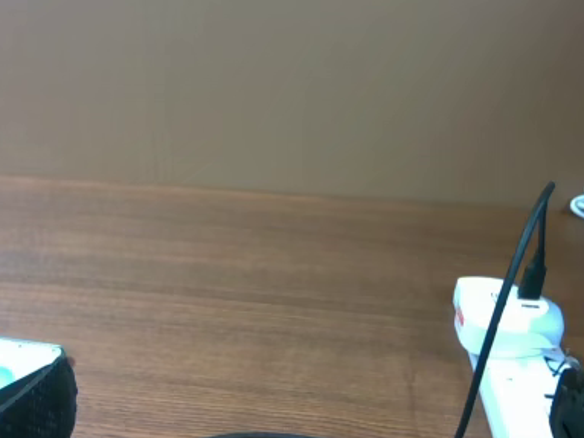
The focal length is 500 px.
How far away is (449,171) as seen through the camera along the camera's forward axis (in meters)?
0.613

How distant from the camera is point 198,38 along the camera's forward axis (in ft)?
1.863

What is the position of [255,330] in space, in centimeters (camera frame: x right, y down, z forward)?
(-2.9, 8.9, 39.8)

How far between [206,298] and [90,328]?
94 millimetres

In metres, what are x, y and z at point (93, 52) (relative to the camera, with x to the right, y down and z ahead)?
(-0.232, -0.196, 0.587)

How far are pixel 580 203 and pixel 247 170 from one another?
422 millimetres

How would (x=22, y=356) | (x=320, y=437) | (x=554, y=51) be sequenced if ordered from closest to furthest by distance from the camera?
(x=320, y=437) < (x=22, y=356) < (x=554, y=51)

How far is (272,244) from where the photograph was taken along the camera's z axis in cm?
52.0

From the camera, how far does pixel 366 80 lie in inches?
22.51

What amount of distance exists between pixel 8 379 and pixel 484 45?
0.544 metres

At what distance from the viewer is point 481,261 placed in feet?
1.647

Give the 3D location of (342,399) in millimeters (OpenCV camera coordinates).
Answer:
(34, 122, 336)

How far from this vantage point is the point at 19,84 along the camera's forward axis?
0.613 meters

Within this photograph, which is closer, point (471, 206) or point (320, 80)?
point (320, 80)

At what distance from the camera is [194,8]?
553 mm

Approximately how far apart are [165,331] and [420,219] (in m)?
0.329

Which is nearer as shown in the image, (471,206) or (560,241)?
(560,241)

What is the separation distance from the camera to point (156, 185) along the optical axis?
0.653 m

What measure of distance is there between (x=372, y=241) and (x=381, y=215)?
0.069m

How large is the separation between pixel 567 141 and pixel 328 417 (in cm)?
46.3

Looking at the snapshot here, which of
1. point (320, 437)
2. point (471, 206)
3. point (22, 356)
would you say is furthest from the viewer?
point (471, 206)

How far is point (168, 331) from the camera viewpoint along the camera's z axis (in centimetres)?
39.4

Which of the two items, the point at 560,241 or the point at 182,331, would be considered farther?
the point at 560,241
